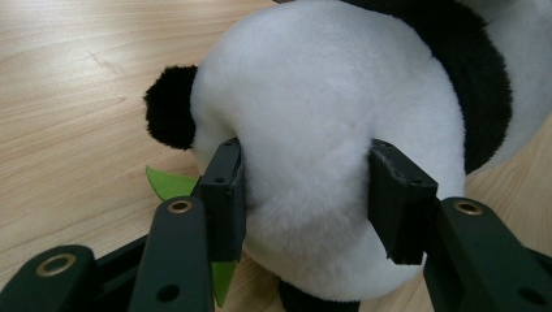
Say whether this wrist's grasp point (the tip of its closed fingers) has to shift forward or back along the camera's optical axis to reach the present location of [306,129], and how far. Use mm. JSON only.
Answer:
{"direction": "back", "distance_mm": 24}

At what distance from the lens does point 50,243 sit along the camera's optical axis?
126 mm

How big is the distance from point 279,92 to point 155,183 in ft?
0.32

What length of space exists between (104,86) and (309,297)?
7.18 inches

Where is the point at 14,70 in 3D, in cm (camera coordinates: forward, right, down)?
(17.6, -16.3, -5.4)

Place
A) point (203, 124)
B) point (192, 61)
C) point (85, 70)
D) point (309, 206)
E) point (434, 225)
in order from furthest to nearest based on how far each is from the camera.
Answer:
point (192, 61), point (85, 70), point (203, 124), point (309, 206), point (434, 225)

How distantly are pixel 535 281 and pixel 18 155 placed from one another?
204mm

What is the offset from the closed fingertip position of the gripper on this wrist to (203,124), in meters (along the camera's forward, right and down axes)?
(0.001, -0.039, -0.015)

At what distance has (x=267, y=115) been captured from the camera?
0.09 m

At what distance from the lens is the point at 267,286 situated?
0.14 m

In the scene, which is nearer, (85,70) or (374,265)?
(374,265)

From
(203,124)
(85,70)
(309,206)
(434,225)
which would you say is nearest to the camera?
(434,225)

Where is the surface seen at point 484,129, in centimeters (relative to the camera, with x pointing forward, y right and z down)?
(11.3, 8.4, -1.1)

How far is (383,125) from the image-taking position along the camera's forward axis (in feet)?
0.31

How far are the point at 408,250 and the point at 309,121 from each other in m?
0.04

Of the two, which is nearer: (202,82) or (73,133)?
(202,82)

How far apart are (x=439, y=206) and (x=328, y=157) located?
33 millimetres

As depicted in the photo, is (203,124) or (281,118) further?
(203,124)

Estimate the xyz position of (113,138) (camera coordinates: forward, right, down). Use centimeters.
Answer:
(16.8, -9.7, -1.1)

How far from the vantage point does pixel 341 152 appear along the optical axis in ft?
0.29

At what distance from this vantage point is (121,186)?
0.499 ft

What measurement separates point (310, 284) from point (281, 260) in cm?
1.3

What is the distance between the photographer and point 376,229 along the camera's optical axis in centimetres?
8.6

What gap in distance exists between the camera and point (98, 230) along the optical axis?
136mm

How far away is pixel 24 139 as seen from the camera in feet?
0.50

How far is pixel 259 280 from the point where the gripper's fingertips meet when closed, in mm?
72

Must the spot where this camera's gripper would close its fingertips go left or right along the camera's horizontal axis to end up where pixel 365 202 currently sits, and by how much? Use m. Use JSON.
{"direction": "right", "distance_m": 0.019}
